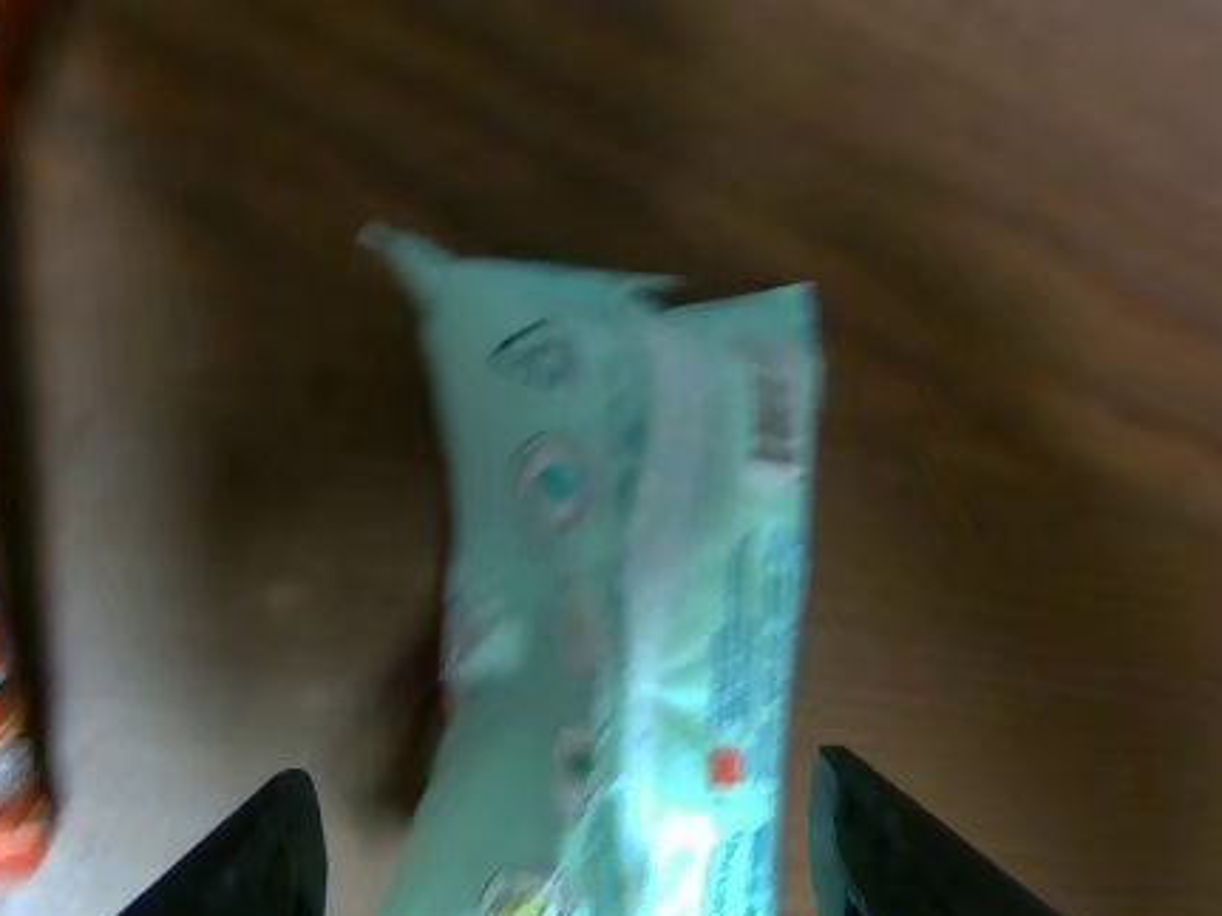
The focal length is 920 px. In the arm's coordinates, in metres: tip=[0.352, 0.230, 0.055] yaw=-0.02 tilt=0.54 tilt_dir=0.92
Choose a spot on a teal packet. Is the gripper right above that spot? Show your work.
Teal packet: at (585, 880)
Spot straight below the gripper: (467, 766)
Gap right in the image ≈ 0.014 m
Gap up in the image ≈ -0.014 m
Image right, in the arm's axes = (cos(yaw), sin(yaw)) = (cos(-0.02), sin(-0.02)) = (1.000, -0.020)
Image up, in the arm's axes = (-sin(yaw), cos(yaw)) = (0.020, 1.000)
Move = gap right * image right + gap up * image up = 0.014 * (1.000, -0.020) + (-0.014) * (0.020, 1.000) = (0.014, -0.014) m
Target = tip + move = (0.352, 0.230) + (0.014, -0.014) = (0.366, 0.216) m
Distance to move = sqrt(0.014^2 + (-0.014)^2) = 0.01980 m
Lined up (within 0.02 m)? 0.01980 < 0.02, so yes
